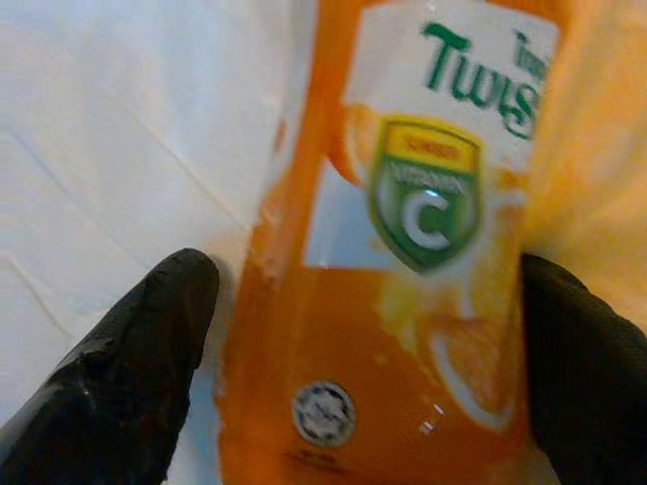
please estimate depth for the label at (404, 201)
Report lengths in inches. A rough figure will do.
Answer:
It's roughly 3in from the lens.
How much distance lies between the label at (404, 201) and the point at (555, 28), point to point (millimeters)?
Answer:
Around 45mm.
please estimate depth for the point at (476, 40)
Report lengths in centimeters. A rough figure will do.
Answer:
Estimated at 7cm.
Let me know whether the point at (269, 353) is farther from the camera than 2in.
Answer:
yes
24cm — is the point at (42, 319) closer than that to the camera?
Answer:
yes
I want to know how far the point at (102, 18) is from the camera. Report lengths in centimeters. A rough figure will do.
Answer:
Roughly 11cm from the viewpoint.
